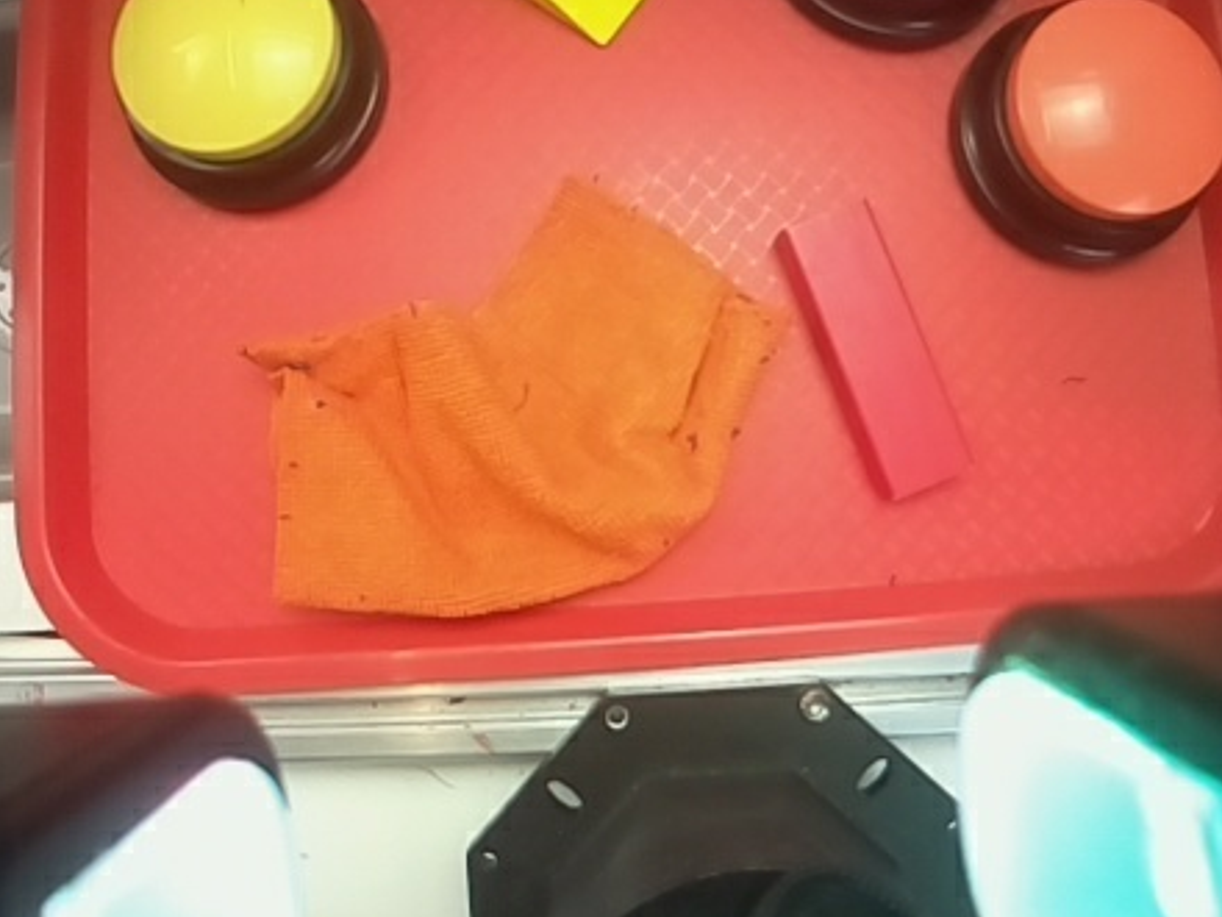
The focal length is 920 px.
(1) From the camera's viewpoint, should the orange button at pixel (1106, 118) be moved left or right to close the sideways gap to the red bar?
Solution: Left.
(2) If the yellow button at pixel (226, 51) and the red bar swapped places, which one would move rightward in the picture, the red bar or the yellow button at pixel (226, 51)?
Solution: The yellow button.
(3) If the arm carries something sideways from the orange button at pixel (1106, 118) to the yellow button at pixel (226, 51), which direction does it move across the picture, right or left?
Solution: Left.
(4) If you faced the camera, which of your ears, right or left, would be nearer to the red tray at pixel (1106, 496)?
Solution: Left.
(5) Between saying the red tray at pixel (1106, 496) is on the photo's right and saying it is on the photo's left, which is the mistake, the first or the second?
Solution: The second.
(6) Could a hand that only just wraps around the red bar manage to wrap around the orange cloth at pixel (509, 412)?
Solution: No.
